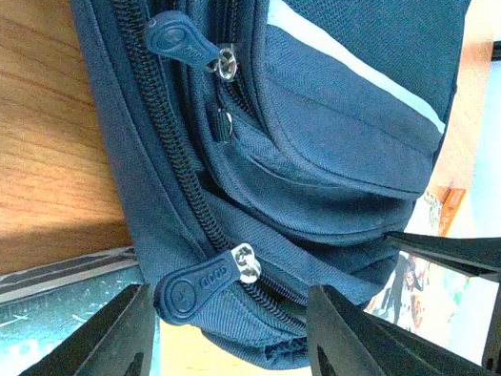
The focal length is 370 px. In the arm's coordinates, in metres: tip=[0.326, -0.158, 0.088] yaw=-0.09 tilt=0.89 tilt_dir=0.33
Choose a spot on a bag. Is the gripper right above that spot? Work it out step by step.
Bag: at (269, 151)
Spot straight below the gripper: (189, 289)
Error right in the picture ≈ 0.044 m
Error up in the picture ≈ 0.037 m
Picture right, in the arm's axes = (cos(yaw), sin(yaw)) = (cos(-0.09), sin(-0.09)) = (0.996, -0.090)
Picture up, in the arm's axes = (-sin(yaw), cos(yaw)) = (0.090, 0.996)
Move = error right × picture right + error up × picture up = 0.044 × (0.996, -0.090) + 0.037 × (0.090, 0.996) = (0.047, 0.033) m
Target = tip + move = (0.326, -0.158) + (0.047, 0.033) = (0.373, -0.125) m
Distance to move = √(0.047² + 0.033²) = 0.057 m
Lined up (within 0.02 m)? 0.057 ≥ 0.02, so no
